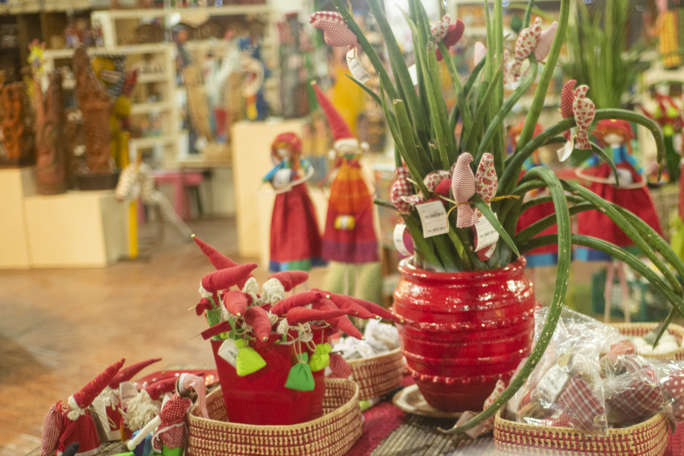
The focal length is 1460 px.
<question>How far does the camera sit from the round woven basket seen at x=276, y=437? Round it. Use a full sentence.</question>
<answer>The round woven basket seen at x=276, y=437 is at a depth of 2.2 metres.</answer>
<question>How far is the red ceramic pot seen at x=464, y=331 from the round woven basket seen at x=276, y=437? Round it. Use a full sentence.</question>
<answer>distance from the red ceramic pot seen at x=464, y=331 to the round woven basket seen at x=276, y=437 is roughly 0.4 metres</answer>
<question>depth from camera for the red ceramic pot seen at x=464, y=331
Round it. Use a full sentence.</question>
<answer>The z-distance from the camera to the red ceramic pot seen at x=464, y=331 is 2.3 metres.</answer>
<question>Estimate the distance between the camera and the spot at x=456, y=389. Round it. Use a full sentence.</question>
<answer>The depth at the spot at x=456, y=389 is 2.4 metres.</answer>
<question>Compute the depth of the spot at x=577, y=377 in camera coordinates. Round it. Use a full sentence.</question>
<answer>The distance between the lens and the spot at x=577, y=377 is 2.2 metres.</answer>
